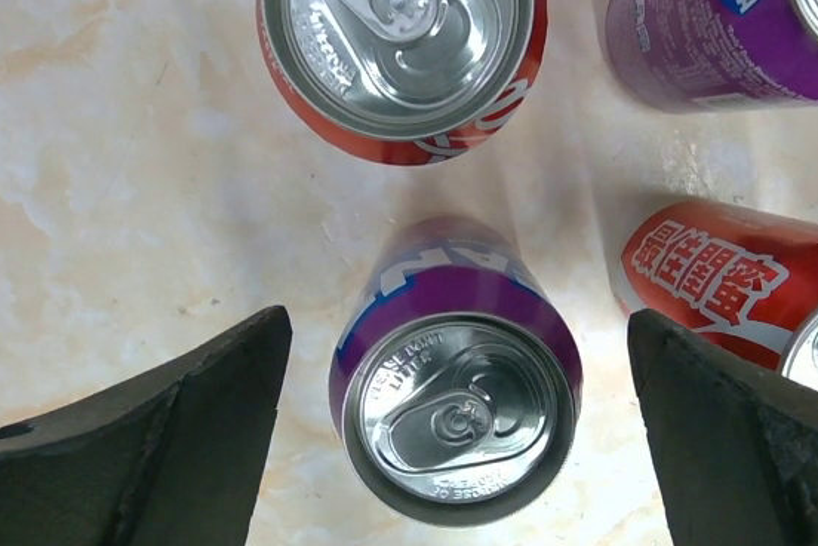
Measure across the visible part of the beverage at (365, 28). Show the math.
Physical size ≈ 5.9 cm
Edges: (258, 28), (546, 28)
Size in pixels = 546 - 258 = 288 px
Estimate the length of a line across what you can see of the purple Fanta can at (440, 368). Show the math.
Physical size ≈ 5.9 cm
Edges: (351, 323), (572, 434)
Size in pixels = sqrt((572 - 351)^2 + (434 - 323)^2) = 247 px
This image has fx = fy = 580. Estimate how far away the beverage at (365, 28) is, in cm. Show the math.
Depth = focal length * physical size / size in pixels = 580 * 5.9 / 288 = 11.9 cm
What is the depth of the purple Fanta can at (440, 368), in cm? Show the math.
Depth = focal length * physical size / size in pixels = 580 * 5.9 / 247 = 13.9 cm
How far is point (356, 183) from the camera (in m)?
0.234
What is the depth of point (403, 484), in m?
0.135
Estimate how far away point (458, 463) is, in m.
0.134
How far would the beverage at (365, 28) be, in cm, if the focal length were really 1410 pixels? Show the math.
Depth = focal length * physical size / size in pixels = 1410 * 5.9 / 288 = 28.9 cm
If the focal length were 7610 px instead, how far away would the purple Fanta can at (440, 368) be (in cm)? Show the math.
Depth = focal length * physical size / size in pixels = 7610 * 5.9 / 247 = 181.8 cm
